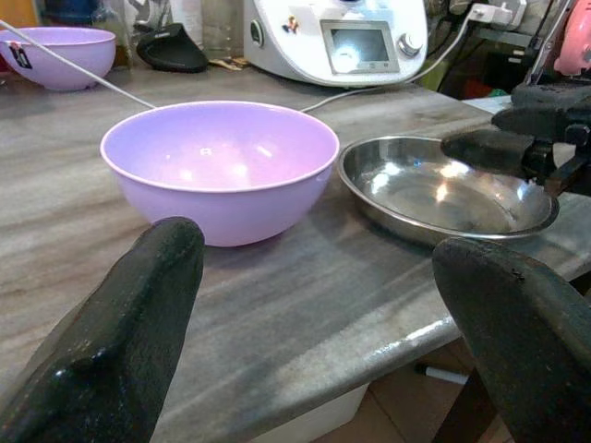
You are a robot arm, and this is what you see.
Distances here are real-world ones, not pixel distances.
[request] Straight-line distance, the point at 152,144 to the point at 383,145? Tell me briefly.
[reply] approx 7.5 inches
[request] Which one is closer up, the point at 383,145 or the point at 519,16? Tell me briefly.
[reply] The point at 383,145 is closest.
[request] Give me the depth of the point at 59,281. Tell me briefly.
[reply] It's about 8.3 inches away.
[request] Are the camera and the point at 166,288 less than 1 inch apart? Return a boolean.
[reply] false
[request] Which one is more distant from the lens: the point at 99,241 or the point at 11,188? Tell me briefly.
[reply] The point at 11,188 is more distant.
[request] The point at 152,144 is how far from the camera? Tell me briefly.
[reply] 10.3 inches, roughly.
